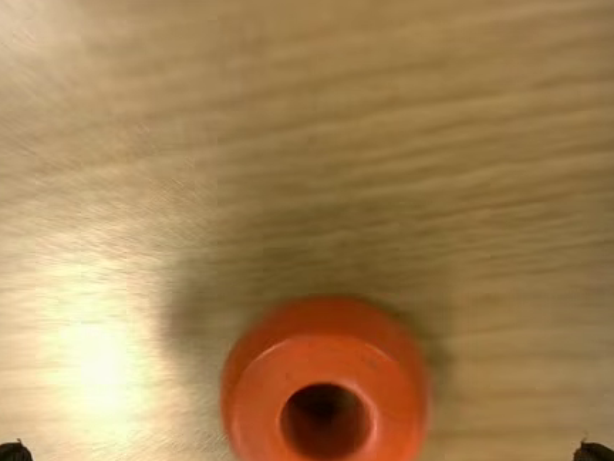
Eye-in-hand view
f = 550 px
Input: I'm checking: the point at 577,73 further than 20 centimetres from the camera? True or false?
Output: False.
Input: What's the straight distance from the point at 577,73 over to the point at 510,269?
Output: Around 4.0 centimetres.
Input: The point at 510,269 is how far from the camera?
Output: Around 11.6 centimetres.
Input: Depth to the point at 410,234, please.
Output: Around 11.5 centimetres.
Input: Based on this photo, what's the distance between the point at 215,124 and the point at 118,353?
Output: Around 5.6 centimetres.
